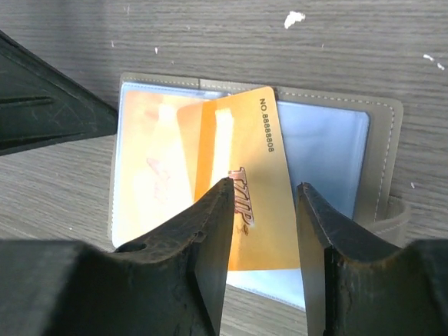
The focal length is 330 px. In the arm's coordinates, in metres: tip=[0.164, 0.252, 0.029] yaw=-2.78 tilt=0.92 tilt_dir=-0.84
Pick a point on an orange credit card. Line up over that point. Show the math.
Orange credit card: pixel (250, 140)
Spot straight below the gripper: (273, 187)
Gap right in the image ≈ -0.011 m
Gap up in the image ≈ 0.021 m
Image right, in the arm's axes = (cos(yaw), sin(yaw)) = (cos(-2.78), sin(-2.78)) = (-0.935, -0.354)
Image up, in the arm's axes = (-sin(yaw), cos(yaw)) = (0.354, -0.935)
Move = gap right × image right + gap up × image up = -0.011 × (-0.935, -0.354) + 0.021 × (0.354, -0.935) = (0.018, -0.016) m
Target = tip + move = (0.164, 0.252) + (0.018, -0.016) = (0.182, 0.236) m
Distance to move = √(0.018² + (-0.016)²) = 0.024 m
Lined up before the move (within 0.02 m)? 0.024 ≥ 0.02, so no
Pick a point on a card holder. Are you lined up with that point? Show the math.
Card holder: pixel (394, 131)
Spot straight below the gripper: (273, 187)
Gap right in the image ≈ 0.054 m
Gap up in the image ≈ 0.026 m
Image right, in the arm's axes = (cos(yaw), sin(yaw)) = (cos(-2.78), sin(-2.78)) = (-0.935, -0.354)
Image up, in the arm's axes = (-sin(yaw), cos(yaw)) = (0.354, -0.935)
Move = gap right × image right + gap up × image up = 0.054 × (-0.935, -0.354) + 0.026 × (0.354, -0.935) = (-0.041, -0.043) m
Target = tip + move = (0.164, 0.252) + (-0.041, -0.043) = (0.123, 0.209) m
Distance to move = √((-0.041)² + (-0.043)²) = 0.059 m
Lined up (within 0.02 m)? 0.059 ≥ 0.02, so no
